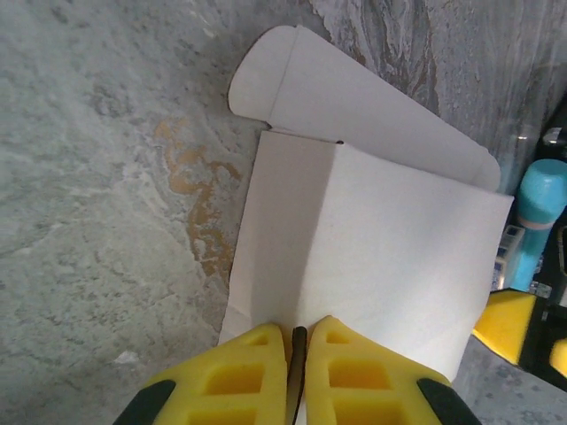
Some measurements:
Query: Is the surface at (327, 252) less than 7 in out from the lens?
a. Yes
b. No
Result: a.
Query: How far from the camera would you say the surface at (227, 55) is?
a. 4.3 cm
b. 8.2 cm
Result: b.
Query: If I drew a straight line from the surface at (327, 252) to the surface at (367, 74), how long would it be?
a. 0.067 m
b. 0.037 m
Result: a.
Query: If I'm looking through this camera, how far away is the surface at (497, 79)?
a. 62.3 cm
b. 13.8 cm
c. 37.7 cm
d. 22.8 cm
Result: d.
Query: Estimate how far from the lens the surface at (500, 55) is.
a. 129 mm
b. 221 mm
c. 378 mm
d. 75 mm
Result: b.
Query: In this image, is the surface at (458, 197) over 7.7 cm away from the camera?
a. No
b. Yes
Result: b.
